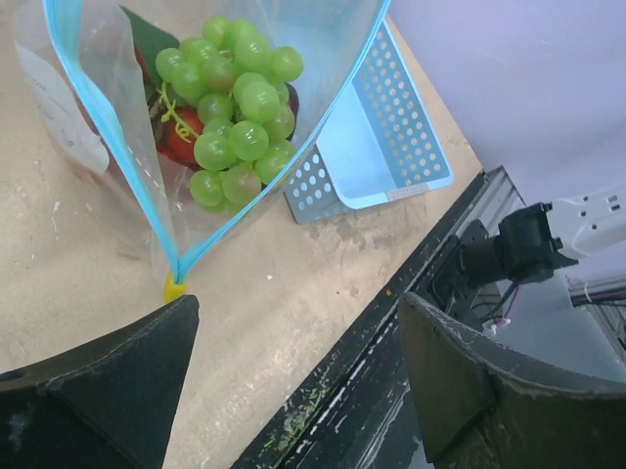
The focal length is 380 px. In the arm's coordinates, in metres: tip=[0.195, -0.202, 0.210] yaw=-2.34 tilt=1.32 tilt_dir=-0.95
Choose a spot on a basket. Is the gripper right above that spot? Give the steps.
Basket: pixel (377, 155)
Going straight down, the gripper lands at: (163, 357)
Error right in the image ≈ 0.239 m
Error up in the image ≈ 0.286 m
Image right, in the arm's axes = (cos(yaw), sin(yaw)) = (cos(-2.34), sin(-2.34)) = (-0.696, -0.718)
Image up, in the arm's axes = (-sin(yaw), cos(yaw)) = (0.718, -0.696)
Move = error right × image right + error up × image up = 0.239 × (-0.696, -0.718) + 0.286 × (0.718, -0.696) = (0.039, -0.371) m
Target = tip + move = (0.195, -0.202) + (0.039, -0.371) = (0.234, -0.573) m
Length of the move = √(0.039² + (-0.371)²) = 0.373 m
Lined up (within 0.02 m)? 0.373 ≥ 0.02, so no
